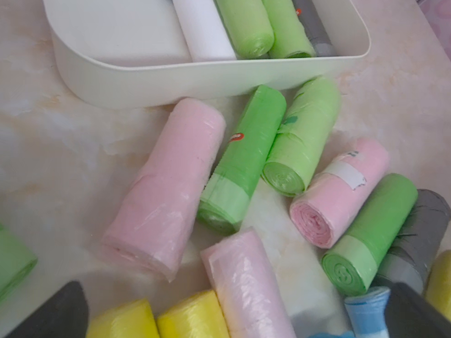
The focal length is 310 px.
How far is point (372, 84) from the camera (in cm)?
49.0
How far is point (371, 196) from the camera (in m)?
0.337
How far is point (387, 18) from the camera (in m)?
0.614
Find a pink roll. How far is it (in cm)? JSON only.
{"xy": [326, 208], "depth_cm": 28.3}
